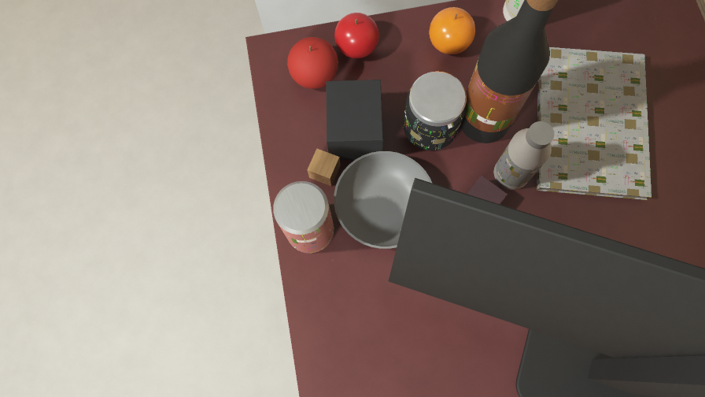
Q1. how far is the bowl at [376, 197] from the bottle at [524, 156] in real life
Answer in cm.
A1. Approx. 20.9cm

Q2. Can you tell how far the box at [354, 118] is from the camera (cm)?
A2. Approx. 75.5cm

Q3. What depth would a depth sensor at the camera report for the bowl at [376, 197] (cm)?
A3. Approx. 79.6cm

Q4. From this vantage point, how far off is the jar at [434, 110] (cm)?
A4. Approx. 73.1cm

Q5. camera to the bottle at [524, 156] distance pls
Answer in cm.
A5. Approx. 69.6cm

